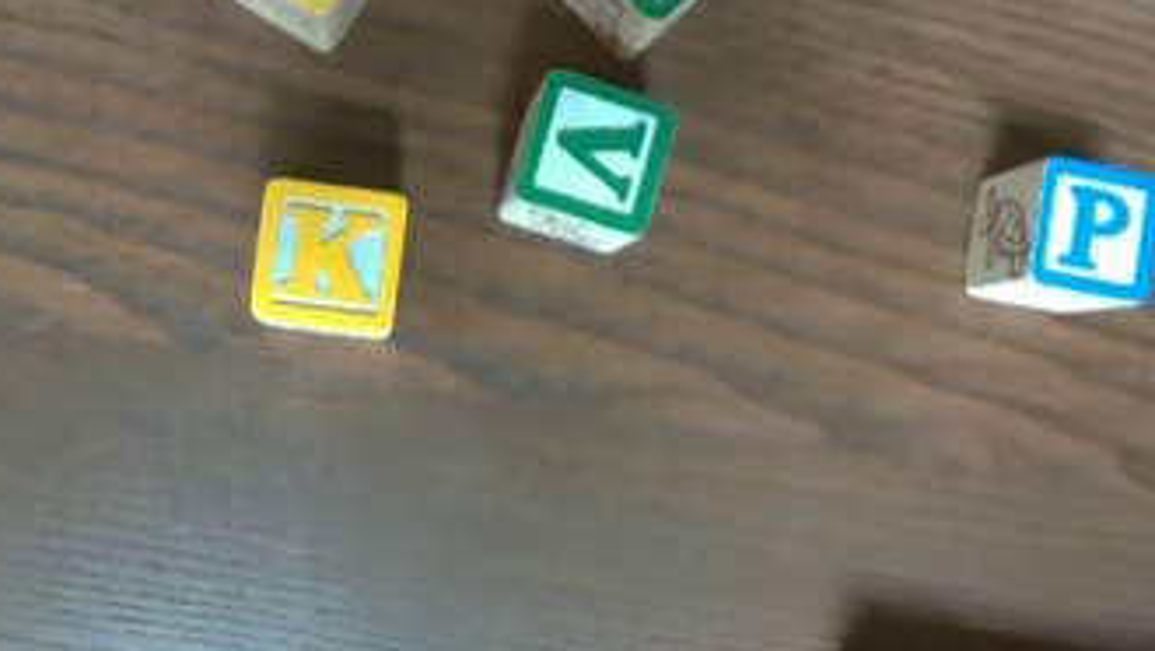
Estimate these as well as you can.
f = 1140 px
Operator: What depth would a depth sensor at the camera report for the yellow-topped cube at pixel (330,229) in centimeters? Number only.
Robot: 24.0
Operator: Jaw opening for the yellow-topped cube at pixel (330,229) in centimeters? Number only.
Robot: 3.0
